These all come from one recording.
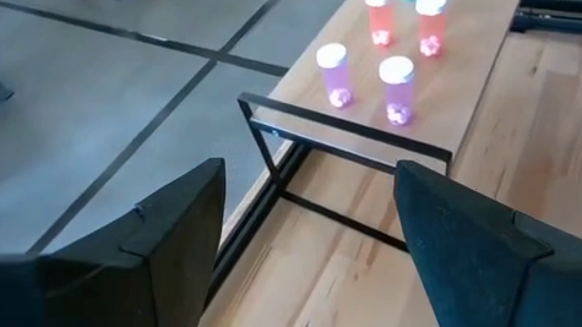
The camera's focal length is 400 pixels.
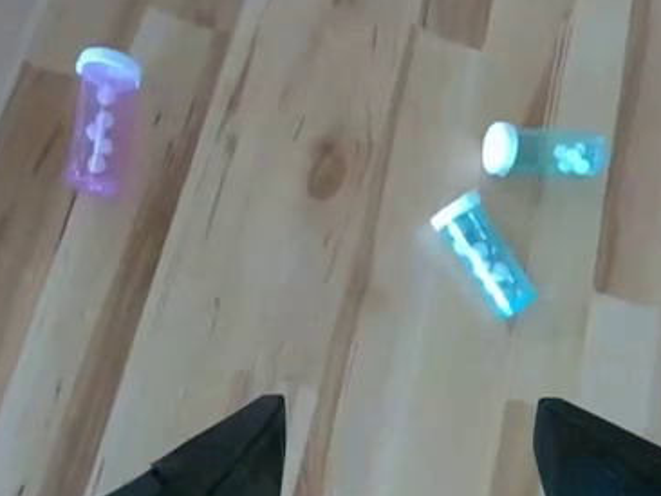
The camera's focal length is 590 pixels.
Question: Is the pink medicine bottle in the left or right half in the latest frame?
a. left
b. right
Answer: a

